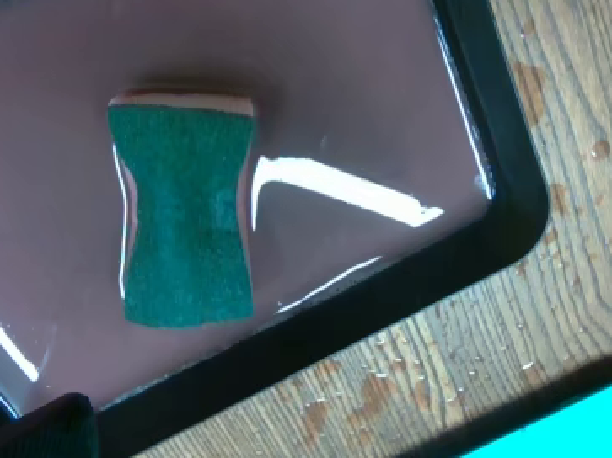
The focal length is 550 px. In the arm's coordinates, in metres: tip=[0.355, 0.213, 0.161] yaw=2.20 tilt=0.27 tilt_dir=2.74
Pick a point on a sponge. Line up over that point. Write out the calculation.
Sponge: at (182, 207)
Going straight down, the gripper lands at: (278, 195)
Gap right in the picture ≈ -0.039 m
Gap up in the picture ≈ 0.004 m
Picture right, in the arm's axes = (cos(yaw), sin(yaw)) = (cos(2.20), sin(2.20)) = (-0.589, 0.808)
Picture up, in the arm's axes = (-sin(yaw), cos(yaw)) = (-0.808, -0.589)
Move = gap right × picture right + gap up × picture up = -0.039 × (-0.589, 0.808) + 0.004 × (-0.808, -0.589) = (0.020, -0.034) m
New position = tip + move = (0.355, 0.213) + (0.020, -0.034) = (0.375, 0.179) m
Distance to move = √(0.020² + (-0.034)²) = 0.039 m
Lined up to begin with (within 0.02 m)? 0.039 ≥ 0.02, so no
